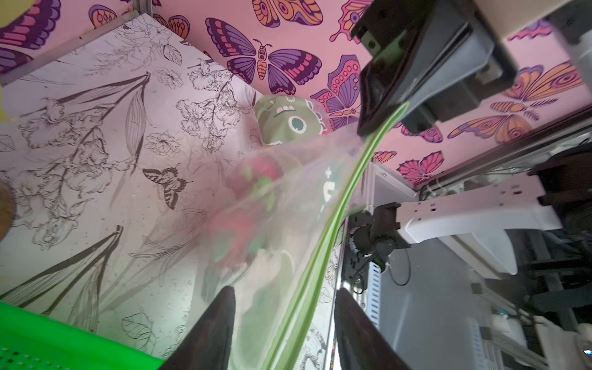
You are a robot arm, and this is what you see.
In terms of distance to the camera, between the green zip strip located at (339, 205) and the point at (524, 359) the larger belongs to the point at (524, 359).
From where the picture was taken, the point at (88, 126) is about 37.8 cm away.
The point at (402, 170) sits 73.1 cm from the camera.
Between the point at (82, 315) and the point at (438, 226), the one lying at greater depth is the point at (438, 226).
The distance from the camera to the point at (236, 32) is 55.5 cm.
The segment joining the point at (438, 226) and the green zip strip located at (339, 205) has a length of 35.1 cm.
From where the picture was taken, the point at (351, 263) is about 50.5 cm away.
